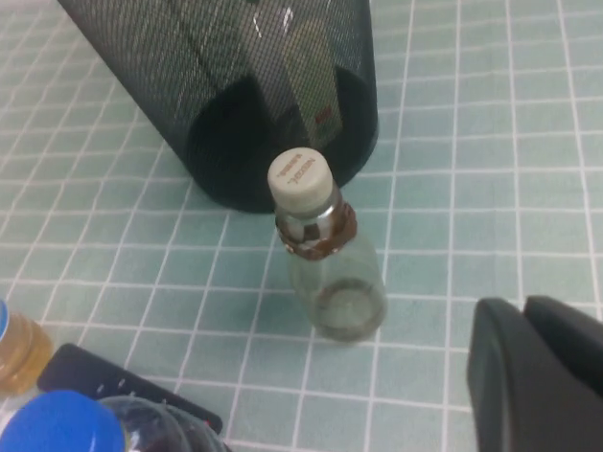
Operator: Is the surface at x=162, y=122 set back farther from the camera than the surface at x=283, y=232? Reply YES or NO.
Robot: YES
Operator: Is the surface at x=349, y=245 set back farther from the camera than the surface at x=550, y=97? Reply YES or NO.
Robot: NO
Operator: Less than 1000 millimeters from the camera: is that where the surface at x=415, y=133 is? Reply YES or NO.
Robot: YES
